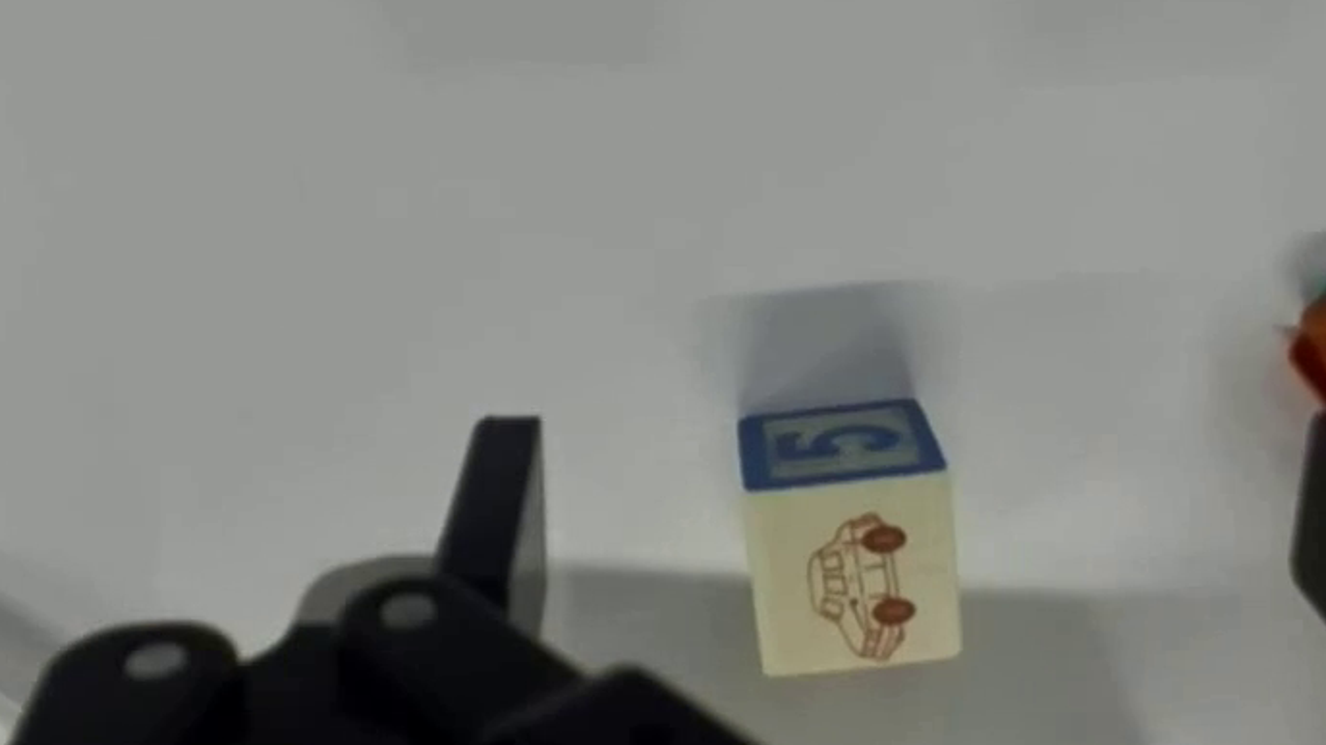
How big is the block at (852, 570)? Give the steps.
Real size ≈ 4.0 cm
Endpoints: (839, 405), (860, 669)
Size in pixels = √((860 - 839)² + (669 - 405)²) = 265 px
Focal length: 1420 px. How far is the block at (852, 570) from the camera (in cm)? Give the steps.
Distance = focal length · real size / size in pixels = 1420 · 4.0 / 265 = 21.4 cm
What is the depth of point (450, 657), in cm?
10.9
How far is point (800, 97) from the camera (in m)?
0.217
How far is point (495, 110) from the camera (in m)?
0.218
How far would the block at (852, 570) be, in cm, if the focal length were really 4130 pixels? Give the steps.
Distance = focal length · real size / size in pixels = 4130 · 4.0 / 265 = 62.3 cm
